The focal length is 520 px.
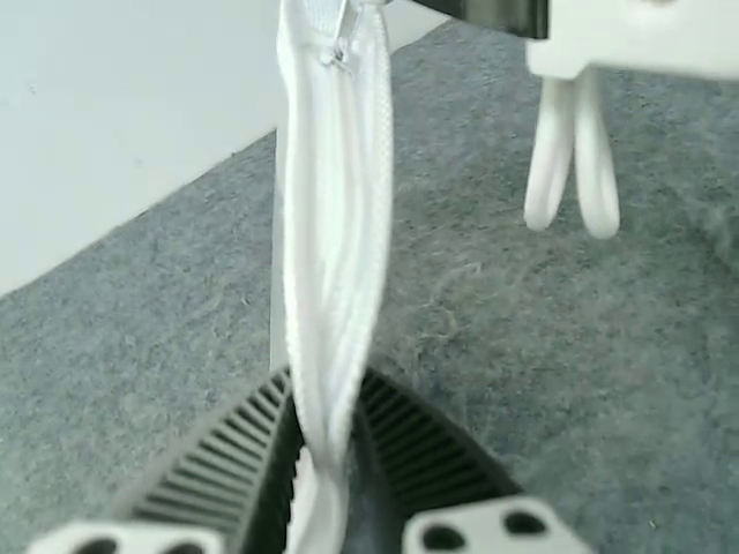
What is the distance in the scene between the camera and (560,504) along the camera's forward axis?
0.24m

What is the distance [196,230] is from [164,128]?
0.11m

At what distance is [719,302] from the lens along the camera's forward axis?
27.4 cm

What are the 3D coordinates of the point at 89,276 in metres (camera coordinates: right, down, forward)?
(-0.227, -0.001, 0.427)

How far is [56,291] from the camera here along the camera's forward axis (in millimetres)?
426

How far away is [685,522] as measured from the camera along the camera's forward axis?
22.3cm

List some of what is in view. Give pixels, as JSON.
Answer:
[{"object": "zipper", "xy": [335, 173]}]

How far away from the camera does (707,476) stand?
230 mm

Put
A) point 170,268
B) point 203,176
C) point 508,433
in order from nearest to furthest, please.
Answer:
point 508,433 → point 170,268 → point 203,176

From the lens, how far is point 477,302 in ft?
1.04

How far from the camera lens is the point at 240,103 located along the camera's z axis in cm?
48.6

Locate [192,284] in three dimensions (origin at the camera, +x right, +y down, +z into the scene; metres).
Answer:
(-0.131, 0.005, 0.391)

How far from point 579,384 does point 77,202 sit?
1.383 ft

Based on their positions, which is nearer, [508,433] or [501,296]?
[508,433]

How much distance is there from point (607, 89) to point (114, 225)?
42.2 cm

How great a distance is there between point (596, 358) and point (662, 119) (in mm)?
194

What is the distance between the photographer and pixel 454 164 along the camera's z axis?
15.43 inches

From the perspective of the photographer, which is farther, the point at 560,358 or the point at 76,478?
the point at 76,478
